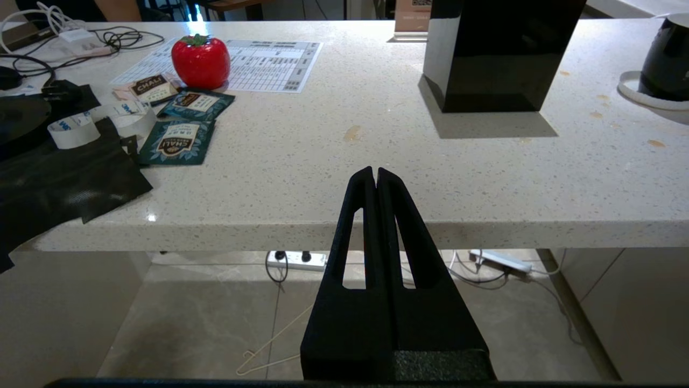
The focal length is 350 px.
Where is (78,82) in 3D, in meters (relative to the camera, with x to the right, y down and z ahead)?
(-0.410, -0.182, 0.540)

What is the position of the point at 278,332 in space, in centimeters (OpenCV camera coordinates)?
(-22.0, 44.7, 117.9)

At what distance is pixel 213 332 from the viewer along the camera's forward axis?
118.2 cm

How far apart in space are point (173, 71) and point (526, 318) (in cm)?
124.7

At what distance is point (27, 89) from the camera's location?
51.5 centimetres

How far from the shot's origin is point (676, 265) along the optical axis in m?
0.80

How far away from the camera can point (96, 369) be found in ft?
3.56

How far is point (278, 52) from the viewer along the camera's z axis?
63.7 centimetres

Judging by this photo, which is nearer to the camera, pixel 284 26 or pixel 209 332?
pixel 284 26

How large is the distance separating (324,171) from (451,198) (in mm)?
130

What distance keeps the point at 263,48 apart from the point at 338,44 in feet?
0.46

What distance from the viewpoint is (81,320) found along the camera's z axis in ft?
3.38

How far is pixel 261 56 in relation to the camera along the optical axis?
24.51 inches

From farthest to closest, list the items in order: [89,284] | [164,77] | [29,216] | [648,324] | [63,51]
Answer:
[89,284] > [648,324] > [63,51] > [164,77] > [29,216]

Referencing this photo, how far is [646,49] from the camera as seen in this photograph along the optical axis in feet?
2.04

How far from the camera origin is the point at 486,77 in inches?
16.92

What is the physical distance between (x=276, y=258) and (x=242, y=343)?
338 millimetres

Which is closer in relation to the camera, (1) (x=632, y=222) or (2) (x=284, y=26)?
(1) (x=632, y=222)

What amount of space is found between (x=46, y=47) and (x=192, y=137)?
49.9cm

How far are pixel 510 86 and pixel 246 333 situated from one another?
108.8 centimetres

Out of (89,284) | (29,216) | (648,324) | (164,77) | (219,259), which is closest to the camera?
(29,216)

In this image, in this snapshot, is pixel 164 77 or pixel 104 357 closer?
pixel 164 77

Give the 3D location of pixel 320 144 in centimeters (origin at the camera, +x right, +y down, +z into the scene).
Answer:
(-2.7, -6.4, 40.9)
